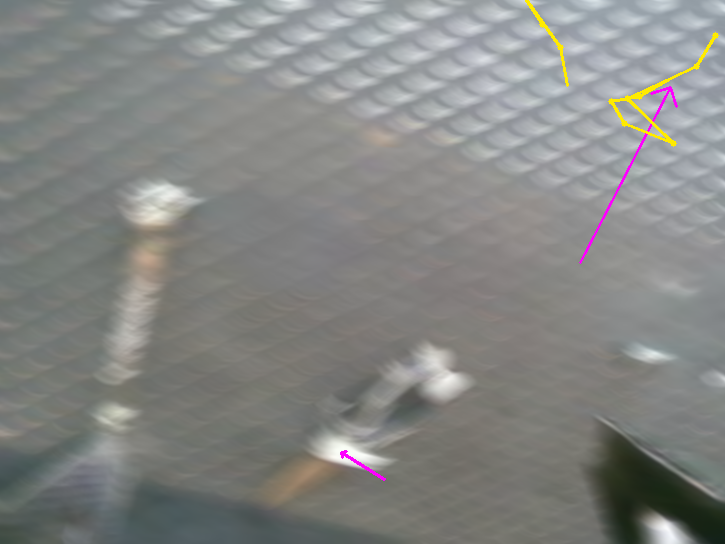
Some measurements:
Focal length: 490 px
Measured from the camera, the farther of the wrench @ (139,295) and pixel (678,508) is the wrench @ (139,295).
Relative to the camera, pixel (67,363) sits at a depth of 33.4 centimetres.
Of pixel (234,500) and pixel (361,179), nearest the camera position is pixel (361,179).
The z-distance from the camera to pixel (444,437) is 38.3 centimetres.
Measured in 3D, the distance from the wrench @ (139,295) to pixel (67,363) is 7.8 centimetres.
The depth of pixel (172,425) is 36.2 centimetres.
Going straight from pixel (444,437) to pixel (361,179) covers 21.3 centimetres.
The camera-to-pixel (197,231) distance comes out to 30.4 centimetres.
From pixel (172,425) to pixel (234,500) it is 9.0 centimetres.
